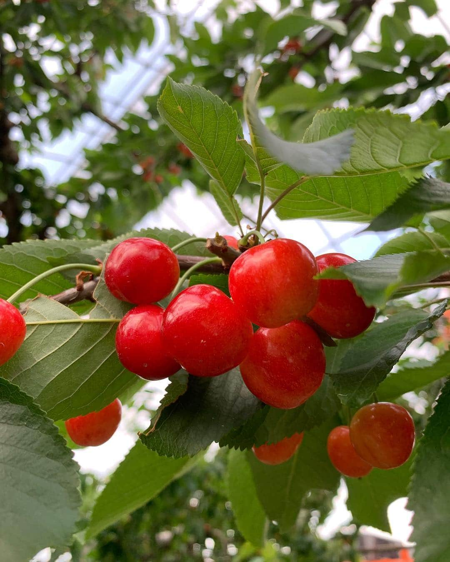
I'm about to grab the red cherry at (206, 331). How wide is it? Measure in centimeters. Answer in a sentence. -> The true width of the red cherry at (206, 331) is 2.1 centimeters.
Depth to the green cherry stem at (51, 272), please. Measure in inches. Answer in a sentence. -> The green cherry stem at (51, 272) appears at a camera distance of 8.4 inches.
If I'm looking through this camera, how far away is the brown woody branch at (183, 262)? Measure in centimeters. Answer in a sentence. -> The brown woody branch at (183, 262) is at a depth of 22.2 centimeters.
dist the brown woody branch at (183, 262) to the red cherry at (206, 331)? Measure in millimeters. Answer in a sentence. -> distance from the brown woody branch at (183, 262) to the red cherry at (206, 331) is roughly 53 millimeters
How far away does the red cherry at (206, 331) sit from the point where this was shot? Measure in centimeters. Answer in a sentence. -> The estimated depth of the red cherry at (206, 331) from the camera is 17.2 centimeters.
